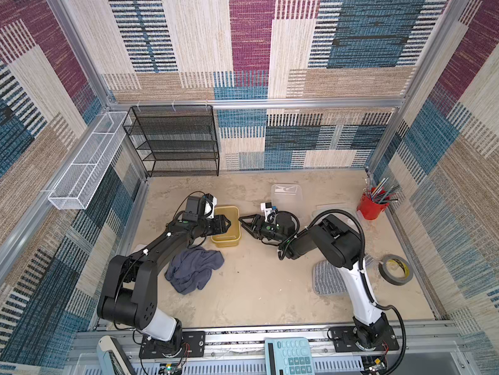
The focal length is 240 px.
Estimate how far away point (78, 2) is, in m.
0.71
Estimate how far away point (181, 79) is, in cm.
88.9
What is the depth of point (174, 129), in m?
1.07
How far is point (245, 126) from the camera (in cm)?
107.2
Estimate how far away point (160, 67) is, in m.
0.85
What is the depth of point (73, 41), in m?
0.76
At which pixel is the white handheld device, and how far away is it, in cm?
(110, 360), 70.0 cm
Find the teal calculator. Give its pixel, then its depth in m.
(283, 355), 0.710 m
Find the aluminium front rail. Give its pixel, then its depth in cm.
(244, 343), 76.8 cm
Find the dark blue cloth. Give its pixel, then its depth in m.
(190, 267), 0.865 m
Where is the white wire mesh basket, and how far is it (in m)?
(80, 180), 0.739 m
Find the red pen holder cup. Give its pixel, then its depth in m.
(370, 209), 1.011 m
